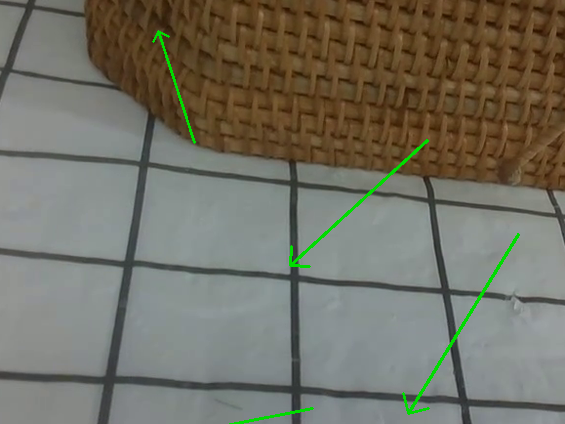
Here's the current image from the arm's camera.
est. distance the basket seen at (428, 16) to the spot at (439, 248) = 77 millimetres
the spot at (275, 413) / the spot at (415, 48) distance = 115 millimetres
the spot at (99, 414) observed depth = 227 millimetres
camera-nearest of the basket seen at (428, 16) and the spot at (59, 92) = the basket seen at (428, 16)
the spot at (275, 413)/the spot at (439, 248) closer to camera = the spot at (275, 413)
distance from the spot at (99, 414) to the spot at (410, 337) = 90 millimetres
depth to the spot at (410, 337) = 260 millimetres
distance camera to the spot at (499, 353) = 261 millimetres
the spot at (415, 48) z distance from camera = 264 millimetres
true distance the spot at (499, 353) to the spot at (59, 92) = 171 millimetres
